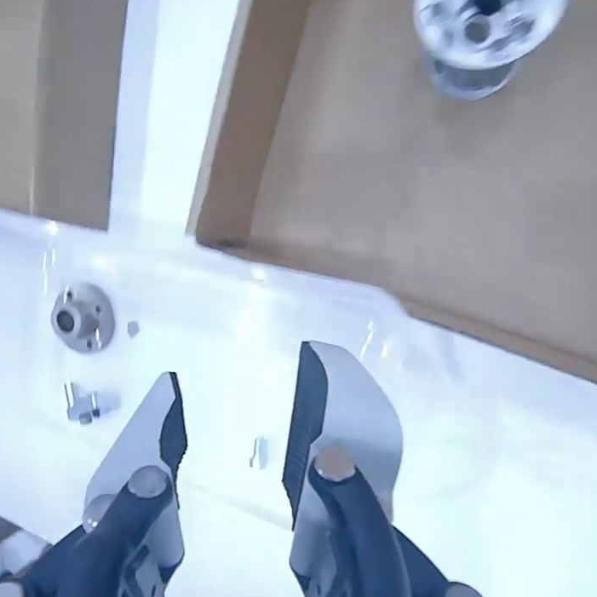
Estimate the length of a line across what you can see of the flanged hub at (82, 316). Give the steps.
True size ≈ 5.0 cm
Edge pixels: (55, 303), (113, 332)
Size in the image = √((113 − 55)² + (332 − 303)²) = 65 px
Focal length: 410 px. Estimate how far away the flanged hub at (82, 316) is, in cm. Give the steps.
Depth = focal length × true size ÷ size in the image = 410 × 5.0 ÷ 65 = 31.5 cm
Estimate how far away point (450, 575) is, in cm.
27.4
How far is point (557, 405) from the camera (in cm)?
23.3
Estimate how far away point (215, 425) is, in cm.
31.8
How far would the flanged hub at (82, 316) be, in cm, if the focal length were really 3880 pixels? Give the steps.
Depth = focal length × true size ÷ size in the image = 3880 × 5.0 ÷ 65 = 298.5 cm
